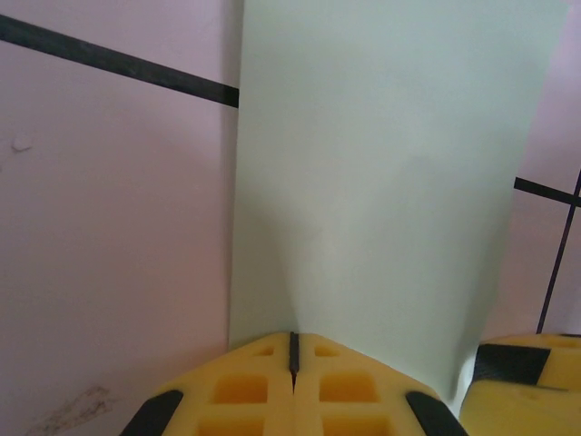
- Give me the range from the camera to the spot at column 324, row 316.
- Depth: 97 mm.
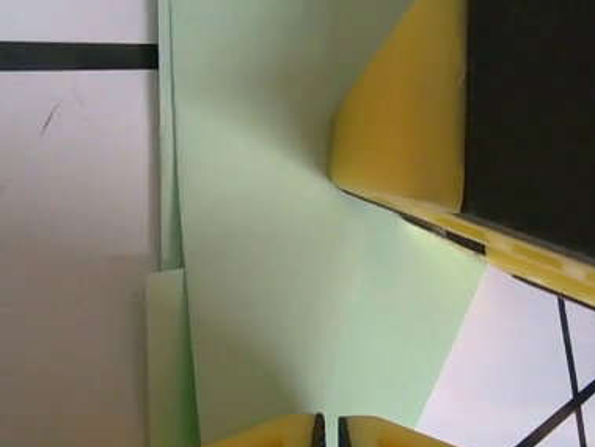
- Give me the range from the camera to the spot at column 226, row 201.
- Depth: 104 mm.
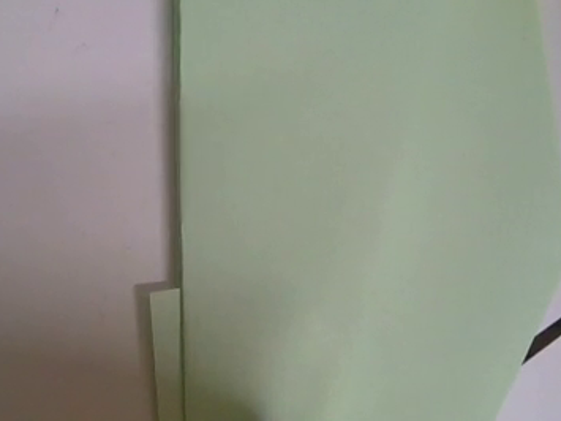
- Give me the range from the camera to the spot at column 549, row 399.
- Depth: 144 mm.
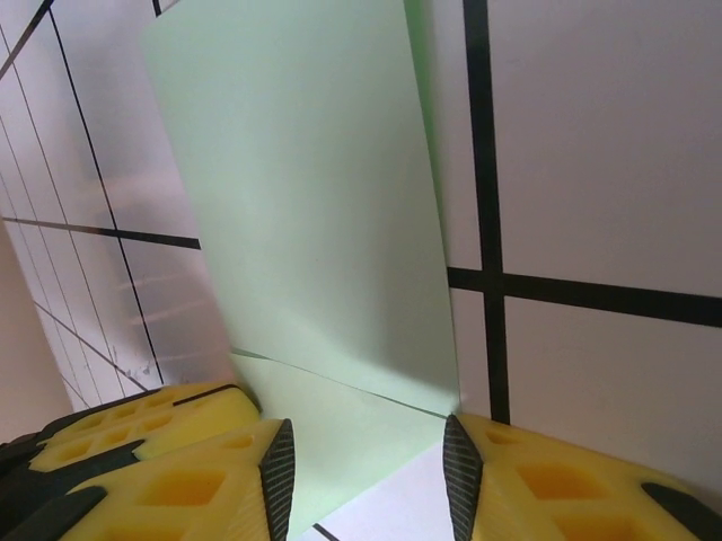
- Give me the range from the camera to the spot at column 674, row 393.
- Depth: 61 mm.
